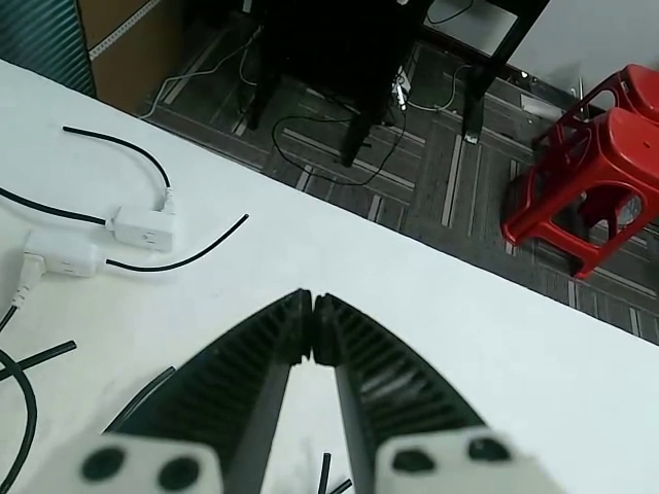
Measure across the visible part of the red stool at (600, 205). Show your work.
Physical size ~ 41.0 cm
Edge pixels: (553, 148), (628, 238)
Size in the image = sqrt((628 - 553)**2 + (238 - 148)**2) = 117 px
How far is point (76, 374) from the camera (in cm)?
33.3
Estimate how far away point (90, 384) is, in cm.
33.3
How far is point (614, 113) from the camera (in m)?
1.462
